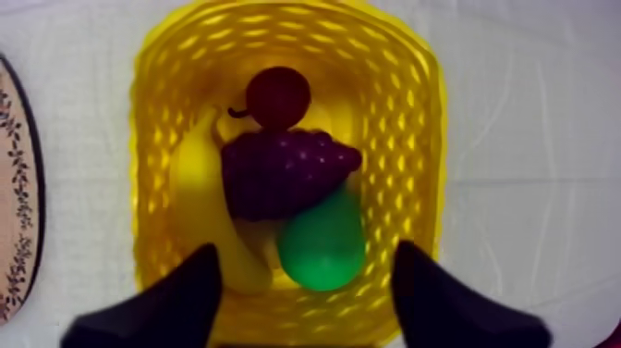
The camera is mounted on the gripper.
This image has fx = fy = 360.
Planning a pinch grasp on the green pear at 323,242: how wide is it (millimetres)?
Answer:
Something like 63 millimetres.
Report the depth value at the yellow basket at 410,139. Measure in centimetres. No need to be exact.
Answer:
Somewhere near 24 centimetres.
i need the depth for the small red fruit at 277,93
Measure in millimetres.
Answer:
About 240 millimetres.
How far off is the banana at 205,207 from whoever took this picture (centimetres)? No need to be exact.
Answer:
Maybe 21 centimetres.
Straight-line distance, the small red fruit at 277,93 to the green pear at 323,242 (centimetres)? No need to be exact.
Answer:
Best guess: 10 centimetres.
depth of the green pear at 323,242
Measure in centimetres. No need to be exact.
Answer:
Close to 23 centimetres.
